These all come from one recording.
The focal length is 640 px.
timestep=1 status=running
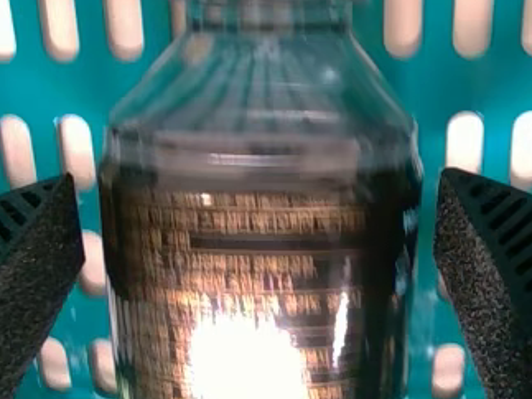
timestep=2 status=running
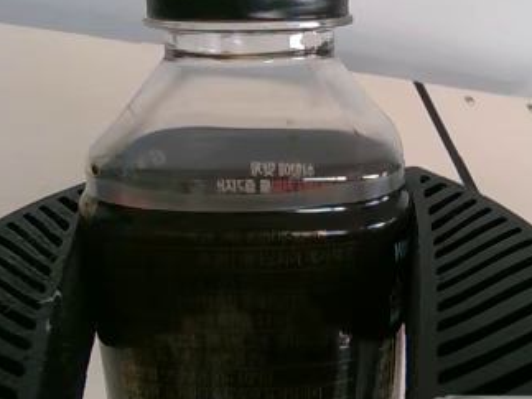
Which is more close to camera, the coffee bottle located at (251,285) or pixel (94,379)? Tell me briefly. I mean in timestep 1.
Going with the coffee bottle located at (251,285).
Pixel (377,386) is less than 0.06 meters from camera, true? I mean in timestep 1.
No.
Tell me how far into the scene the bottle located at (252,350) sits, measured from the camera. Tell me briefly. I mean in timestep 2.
Close to 0.103 meters.
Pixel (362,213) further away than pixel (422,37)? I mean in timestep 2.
No.
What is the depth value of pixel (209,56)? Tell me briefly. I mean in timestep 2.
Depth: 0.110 meters.
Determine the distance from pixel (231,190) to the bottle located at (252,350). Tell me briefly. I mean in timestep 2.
Straight line: 0.026 meters.
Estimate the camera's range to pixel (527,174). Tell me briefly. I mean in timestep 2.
Maybe 0.750 meters.
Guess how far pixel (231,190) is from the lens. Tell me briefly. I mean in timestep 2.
The depth is 0.100 meters.
